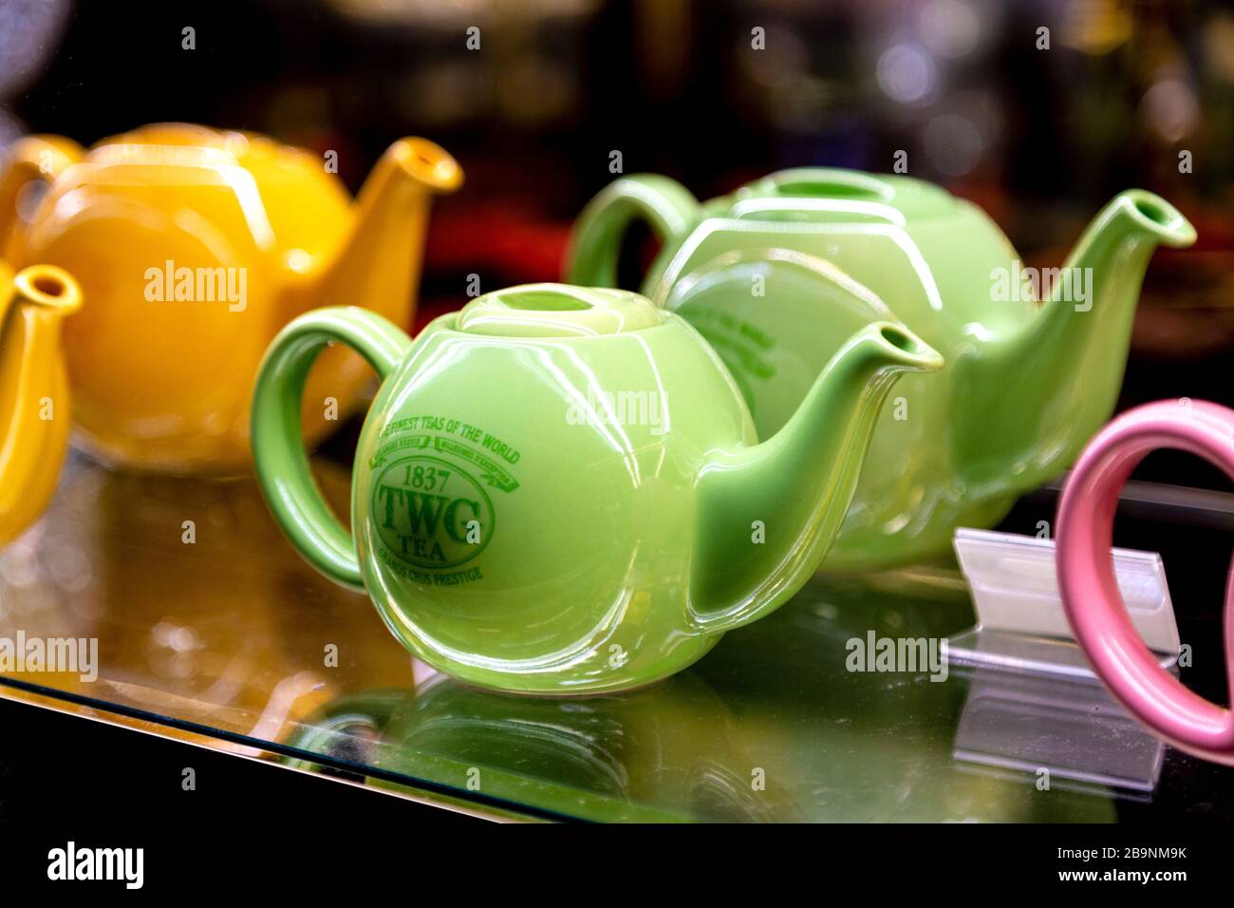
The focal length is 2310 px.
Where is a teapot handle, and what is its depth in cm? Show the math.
Position in the image: (287, 438)
Opposite edges: (301, 554), (324, 309)
Span in the image = √((324 − 301)² + (554 − 309)²) = 246 px
True span ≈ 8.4 cm
Depth = focal length × true span ÷ span in the image = 2310 × 8.4 ÷ 246 = 78.9 cm
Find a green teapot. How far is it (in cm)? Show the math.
Position in the image: (569, 482)
Opposite edges: (258, 477), (855, 482)
Span in the image = √((855 − 258)² + (482 − 477)²) = 597 px
True span ≈ 18.2 cm
Depth = focal length × true span ÷ span in the image = 2310 × 18.2 ÷ 597 = 70.4 cm
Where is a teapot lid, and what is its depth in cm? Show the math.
Position in the image: (840, 194)
Opposite edges: (737, 192), (954, 197)
Span in the image = √((954 − 737)² + (197 − 192)²) = 217 px
True span ≈ 7.8 cm
Depth = focal length × true span ÷ span in the image = 2310 × 7.8 ÷ 217 = 83.0 cm
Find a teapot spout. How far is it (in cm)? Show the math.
Position in the image: (794, 482)
Opposite edges: (696, 623), (901, 327)
Span in the image = √((901 − 696)² + (623 − 327)²) = 360 px
True span ≈ 10.9 cm
Depth = focal length × true span ÷ span in the image = 2310 × 10.9 ÷ 360 = 69.9 cm
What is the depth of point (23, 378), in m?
0.818
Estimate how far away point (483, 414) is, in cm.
69.4
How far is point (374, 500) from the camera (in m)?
0.717
